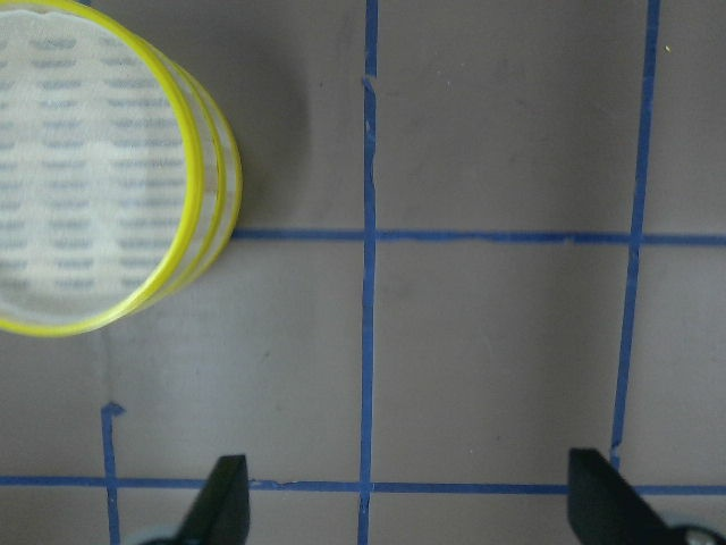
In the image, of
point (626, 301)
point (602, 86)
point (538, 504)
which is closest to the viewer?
point (602, 86)

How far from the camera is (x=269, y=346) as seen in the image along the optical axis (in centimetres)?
48.6

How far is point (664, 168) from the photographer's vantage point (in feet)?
1.502

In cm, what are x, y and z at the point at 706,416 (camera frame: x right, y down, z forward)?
(31.9, 13.5, 49.2)

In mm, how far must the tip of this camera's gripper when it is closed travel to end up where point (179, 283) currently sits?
295

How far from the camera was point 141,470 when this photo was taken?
506 millimetres

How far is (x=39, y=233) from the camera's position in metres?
0.383

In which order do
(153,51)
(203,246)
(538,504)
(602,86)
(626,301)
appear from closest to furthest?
(153,51) → (203,246) → (602,86) → (626,301) → (538,504)

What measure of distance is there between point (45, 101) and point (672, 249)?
51.7 cm

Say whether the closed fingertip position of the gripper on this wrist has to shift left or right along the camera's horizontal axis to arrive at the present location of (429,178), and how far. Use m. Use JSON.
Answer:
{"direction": "right", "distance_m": 0.044}

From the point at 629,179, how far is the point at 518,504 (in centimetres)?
31.8

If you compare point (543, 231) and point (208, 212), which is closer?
point (208, 212)

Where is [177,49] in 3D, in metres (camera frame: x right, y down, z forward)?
(-0.159, -0.189, 0.447)

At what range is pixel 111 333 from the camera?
0.486 m

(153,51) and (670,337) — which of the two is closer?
(153,51)

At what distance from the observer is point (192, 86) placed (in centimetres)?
38.4

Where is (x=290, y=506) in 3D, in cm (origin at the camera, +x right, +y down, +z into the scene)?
(-7.2, 22.6, 51.0)

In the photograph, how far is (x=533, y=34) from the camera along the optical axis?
44.2cm

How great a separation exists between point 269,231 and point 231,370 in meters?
0.135

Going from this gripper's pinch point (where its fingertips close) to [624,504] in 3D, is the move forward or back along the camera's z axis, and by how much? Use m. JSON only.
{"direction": "back", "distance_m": 0.044}

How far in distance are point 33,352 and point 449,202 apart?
40.7 cm

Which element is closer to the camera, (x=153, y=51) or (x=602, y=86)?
(x=153, y=51)

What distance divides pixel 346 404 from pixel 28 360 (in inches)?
11.78

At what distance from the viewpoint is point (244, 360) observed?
488mm

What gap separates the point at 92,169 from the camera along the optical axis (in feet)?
1.239

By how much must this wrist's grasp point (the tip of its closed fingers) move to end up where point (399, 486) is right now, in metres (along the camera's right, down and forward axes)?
(0.021, 0.147, 0.345)

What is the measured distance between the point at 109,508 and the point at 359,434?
255mm
